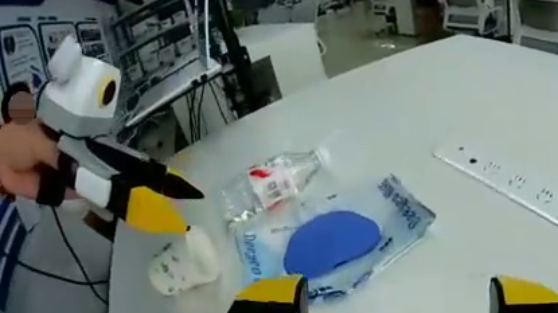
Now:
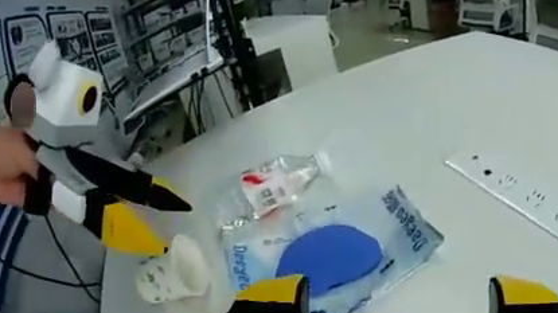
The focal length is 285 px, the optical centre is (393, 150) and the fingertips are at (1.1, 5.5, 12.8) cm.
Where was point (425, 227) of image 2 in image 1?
[418, 208]
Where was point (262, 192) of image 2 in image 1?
[268, 185]
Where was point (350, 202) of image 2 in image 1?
[349, 191]
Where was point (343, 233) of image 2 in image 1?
[344, 217]
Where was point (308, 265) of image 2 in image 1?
[314, 248]
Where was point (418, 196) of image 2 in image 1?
[411, 182]
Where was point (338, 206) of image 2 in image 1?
[338, 194]
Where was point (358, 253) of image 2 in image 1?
[359, 234]
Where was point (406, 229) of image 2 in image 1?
[402, 210]
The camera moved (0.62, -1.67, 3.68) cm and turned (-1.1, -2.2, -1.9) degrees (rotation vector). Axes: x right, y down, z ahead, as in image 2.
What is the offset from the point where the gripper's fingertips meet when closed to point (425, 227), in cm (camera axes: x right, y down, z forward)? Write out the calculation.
In image 1: (418, 208)
Lens distortion: too large to triangulate
Depth ~ 26.0 cm
Right of the camera ~ 3.0 cm
Down from the camera ~ 7.3 cm
Offset = (right, down, depth) - fingertips = (3.0, 7.3, 26.0) - (1.1, 5.5, 12.8) = (1.9, 1.8, 13.2) cm
Between the fingers? no
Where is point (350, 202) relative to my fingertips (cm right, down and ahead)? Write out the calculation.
In image 1: (349, 191)
Lens distortion: small
Corrected for the turn = (349, 191) rotated by (1.1, 2.2, 1.9) degrees = (359, 184)
Shift in y = 184 - 202 = -18 px
Pixels from centre = 184 - 150 = 34 px
Depth = (focal length * move down - pixels from centre * move ahead) / shift = (285 * (-1.67) - 34 * 3.68) / (-18) = (-475.95 - 125.12) / (-18) = -601.07 / (-18) = 33.4 cm
Right of the camera ~ -5.2 cm
Down from the camera ~ 6.2 cm
Offset = (right, down, depth) - fingertips = (-5.2, 6.2, 33.4) - (1.1, 5.5, 12.8) = (-6.3, 0.7, 20.6) cm
Between the fingers? no
